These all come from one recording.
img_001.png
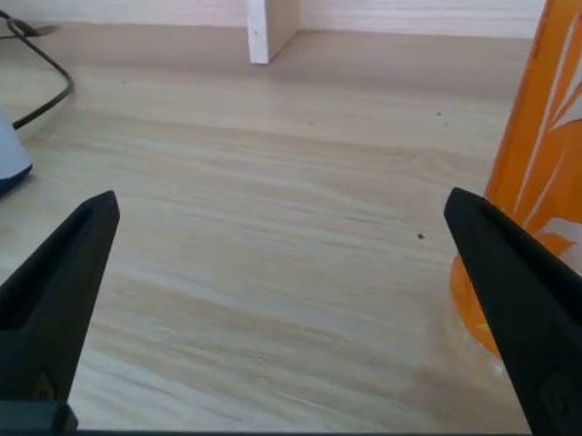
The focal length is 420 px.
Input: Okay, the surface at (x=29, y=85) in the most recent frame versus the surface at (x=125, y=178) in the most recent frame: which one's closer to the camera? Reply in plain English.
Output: Closer: the surface at (x=125, y=178) in the most recent frame
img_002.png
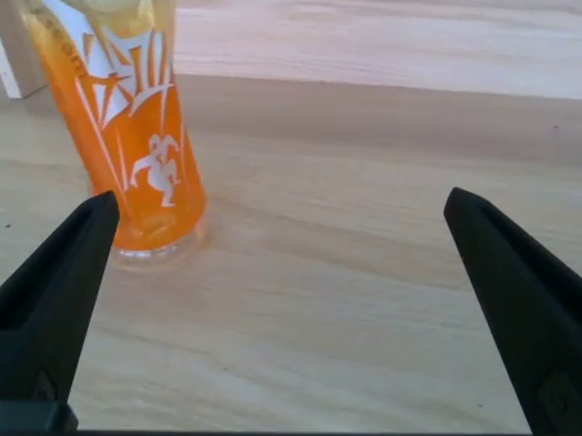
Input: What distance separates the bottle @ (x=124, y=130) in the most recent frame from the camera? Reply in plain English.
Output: Close to 18.2 cm.
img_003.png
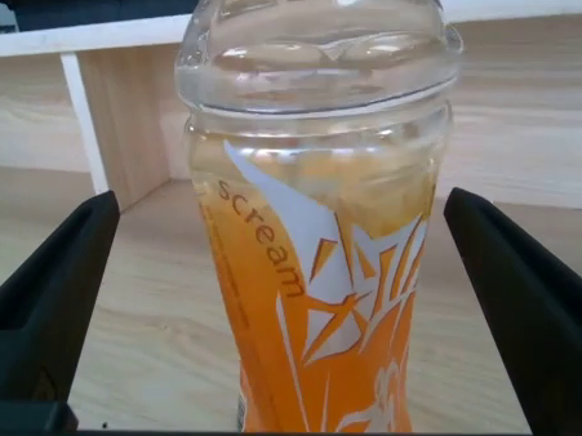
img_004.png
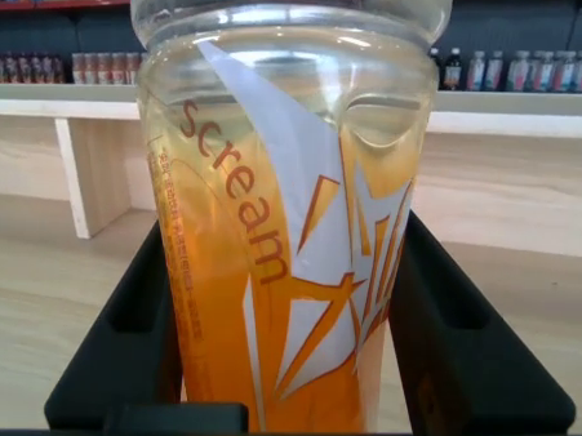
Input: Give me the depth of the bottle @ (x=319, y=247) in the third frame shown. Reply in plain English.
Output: Its depth is about 8.7 cm.
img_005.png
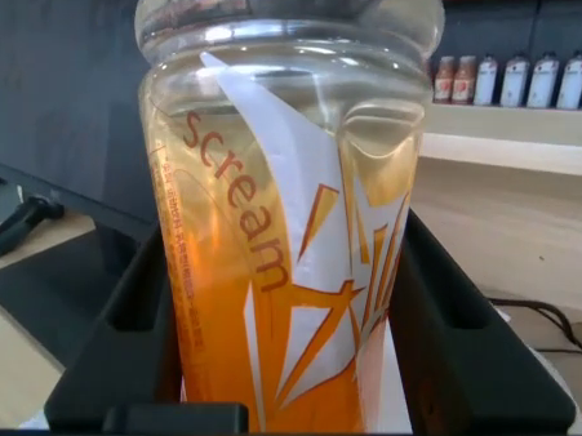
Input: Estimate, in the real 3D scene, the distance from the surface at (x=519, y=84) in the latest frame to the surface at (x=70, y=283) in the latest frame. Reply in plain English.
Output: It comes to 153.6 cm.
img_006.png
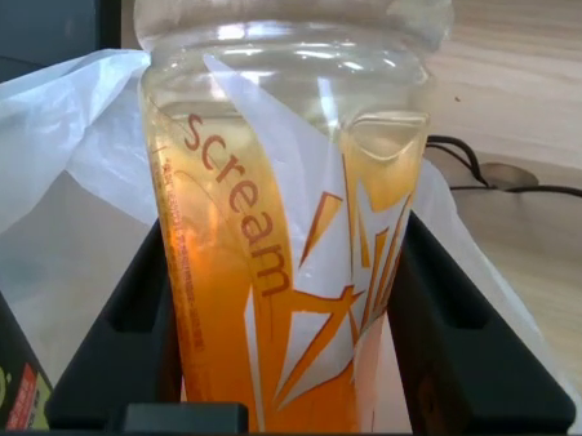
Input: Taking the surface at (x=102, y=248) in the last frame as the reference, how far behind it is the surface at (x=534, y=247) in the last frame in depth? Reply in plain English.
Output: Just about 6.2 cm.
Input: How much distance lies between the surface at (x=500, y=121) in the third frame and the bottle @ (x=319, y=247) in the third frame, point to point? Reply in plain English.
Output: Just about 30.7 cm.
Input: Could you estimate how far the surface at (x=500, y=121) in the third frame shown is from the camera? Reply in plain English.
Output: About 34.0 cm from the camera.
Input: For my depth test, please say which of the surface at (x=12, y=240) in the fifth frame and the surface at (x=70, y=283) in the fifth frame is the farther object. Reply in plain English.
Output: The surface at (x=12, y=240) in the fifth frame is deeper.
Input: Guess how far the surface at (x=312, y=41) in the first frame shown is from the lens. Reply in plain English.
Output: I'd estimate 39.9 cm.
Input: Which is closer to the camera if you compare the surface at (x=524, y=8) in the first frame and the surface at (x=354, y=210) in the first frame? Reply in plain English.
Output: That would be the surface at (x=354, y=210) in the first frame.
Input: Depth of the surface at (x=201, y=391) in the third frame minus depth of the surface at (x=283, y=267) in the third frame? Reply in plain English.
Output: The surface at (x=201, y=391) in the third frame is 11.2 cm farther back.
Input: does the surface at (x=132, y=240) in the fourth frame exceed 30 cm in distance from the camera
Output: yes
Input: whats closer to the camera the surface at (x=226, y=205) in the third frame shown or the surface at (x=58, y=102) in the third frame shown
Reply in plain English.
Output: That's the surface at (x=226, y=205) in the third frame shown.
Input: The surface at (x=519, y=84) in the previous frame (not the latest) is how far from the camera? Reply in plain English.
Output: Around 146.8 cm.
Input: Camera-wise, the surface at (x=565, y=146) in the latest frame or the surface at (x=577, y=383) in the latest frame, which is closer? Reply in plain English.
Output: The closer one is the surface at (x=577, y=383) in the latest frame.
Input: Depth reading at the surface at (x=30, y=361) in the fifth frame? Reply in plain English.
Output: The surface at (x=30, y=361) in the fifth frame sits about 31.1 cm away.
